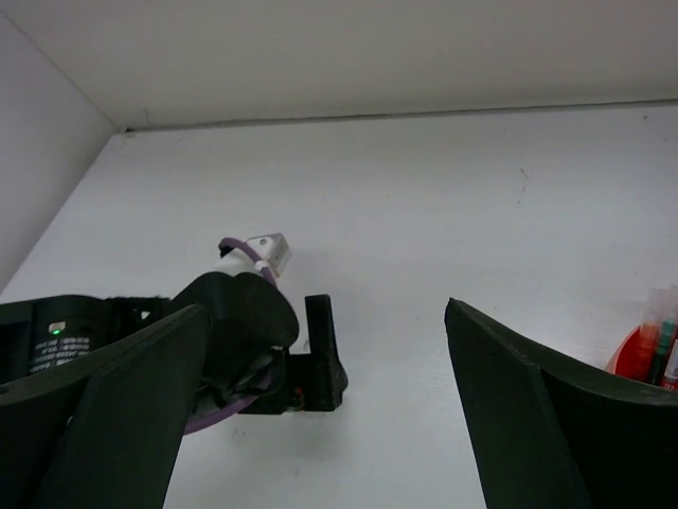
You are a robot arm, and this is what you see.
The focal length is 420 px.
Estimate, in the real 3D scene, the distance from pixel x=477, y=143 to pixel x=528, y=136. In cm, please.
7.0 centimetres
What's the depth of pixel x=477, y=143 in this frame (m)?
0.609 metres
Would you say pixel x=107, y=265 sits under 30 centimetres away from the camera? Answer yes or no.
No
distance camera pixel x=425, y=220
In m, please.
0.562 metres
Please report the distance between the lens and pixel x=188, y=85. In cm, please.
78.1 centimetres
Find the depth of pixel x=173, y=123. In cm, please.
88.5 centimetres
